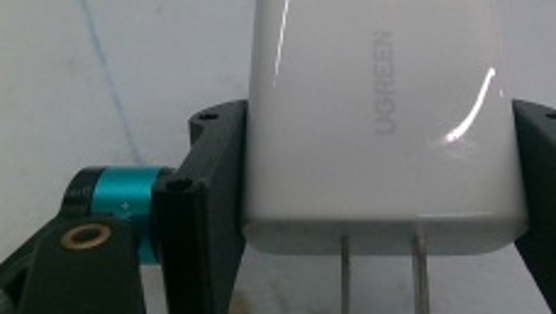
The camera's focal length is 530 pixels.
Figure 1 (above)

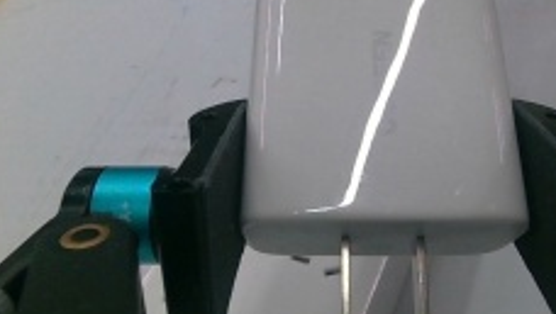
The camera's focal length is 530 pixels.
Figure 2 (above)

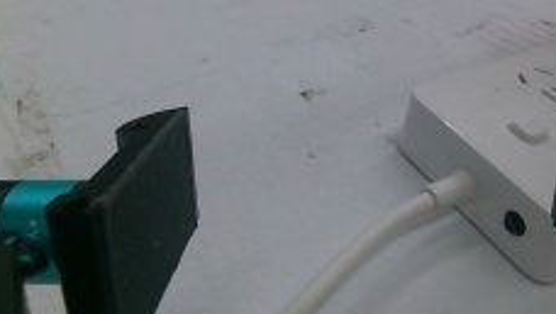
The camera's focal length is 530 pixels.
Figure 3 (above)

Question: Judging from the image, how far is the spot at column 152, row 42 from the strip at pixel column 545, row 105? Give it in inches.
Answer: 7.8

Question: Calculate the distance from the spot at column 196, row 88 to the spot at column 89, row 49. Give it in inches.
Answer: 2.6

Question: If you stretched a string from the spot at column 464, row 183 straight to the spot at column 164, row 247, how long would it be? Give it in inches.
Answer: 5.0

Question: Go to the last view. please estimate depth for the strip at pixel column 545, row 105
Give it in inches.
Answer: 8.0

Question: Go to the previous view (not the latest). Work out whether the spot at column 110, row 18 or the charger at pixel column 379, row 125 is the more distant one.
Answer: spot at column 110, row 18

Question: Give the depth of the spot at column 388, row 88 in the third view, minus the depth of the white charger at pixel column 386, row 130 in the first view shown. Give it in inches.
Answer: 6.7

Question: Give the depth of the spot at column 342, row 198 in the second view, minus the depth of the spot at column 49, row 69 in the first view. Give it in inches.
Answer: -2.8

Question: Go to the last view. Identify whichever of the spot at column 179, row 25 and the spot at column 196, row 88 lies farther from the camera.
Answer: spot at column 179, row 25

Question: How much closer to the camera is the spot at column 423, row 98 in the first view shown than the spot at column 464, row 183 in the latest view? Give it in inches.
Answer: 3.7

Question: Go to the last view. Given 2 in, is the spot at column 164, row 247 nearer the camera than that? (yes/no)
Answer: No.

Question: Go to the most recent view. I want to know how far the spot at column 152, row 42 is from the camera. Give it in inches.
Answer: 11.3

